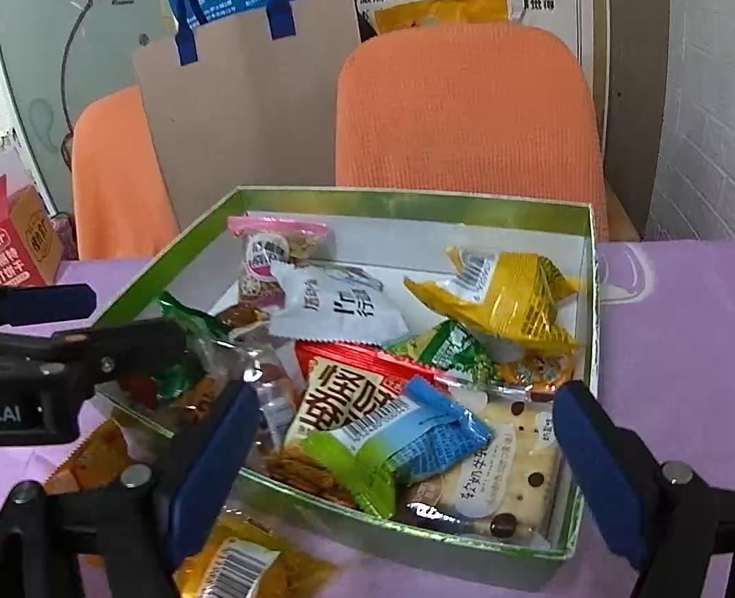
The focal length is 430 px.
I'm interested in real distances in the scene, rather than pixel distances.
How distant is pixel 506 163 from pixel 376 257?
0.292 metres

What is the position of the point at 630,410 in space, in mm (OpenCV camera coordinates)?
(143, 64, 200)

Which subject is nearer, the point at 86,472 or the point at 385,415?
the point at 385,415

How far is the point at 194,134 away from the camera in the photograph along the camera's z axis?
0.689 metres

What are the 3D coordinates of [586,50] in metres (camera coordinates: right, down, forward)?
(0.439, -0.504, 0.687)

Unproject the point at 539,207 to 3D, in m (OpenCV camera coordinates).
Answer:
(0.107, -0.056, 0.250)

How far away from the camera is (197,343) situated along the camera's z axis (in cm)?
22.1

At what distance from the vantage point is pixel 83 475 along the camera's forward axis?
7.50 inches

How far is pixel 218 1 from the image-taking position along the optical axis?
0.645 meters

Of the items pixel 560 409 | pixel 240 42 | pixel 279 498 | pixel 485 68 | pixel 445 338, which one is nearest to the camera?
pixel 560 409

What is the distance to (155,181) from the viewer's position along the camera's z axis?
0.789 metres

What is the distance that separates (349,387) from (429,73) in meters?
0.464

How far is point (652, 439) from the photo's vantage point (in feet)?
0.598

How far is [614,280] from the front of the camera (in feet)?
0.910

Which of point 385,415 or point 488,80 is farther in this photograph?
point 488,80

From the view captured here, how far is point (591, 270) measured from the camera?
0.655ft

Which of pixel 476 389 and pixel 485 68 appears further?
pixel 485 68

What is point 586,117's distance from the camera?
0.477m

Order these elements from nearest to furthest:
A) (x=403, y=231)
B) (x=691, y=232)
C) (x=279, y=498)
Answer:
(x=279, y=498) < (x=403, y=231) < (x=691, y=232)

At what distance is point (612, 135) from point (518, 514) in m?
0.908

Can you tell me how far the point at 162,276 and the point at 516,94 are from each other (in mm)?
467

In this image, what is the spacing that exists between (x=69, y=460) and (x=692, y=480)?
283 millimetres

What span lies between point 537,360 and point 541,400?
33 millimetres
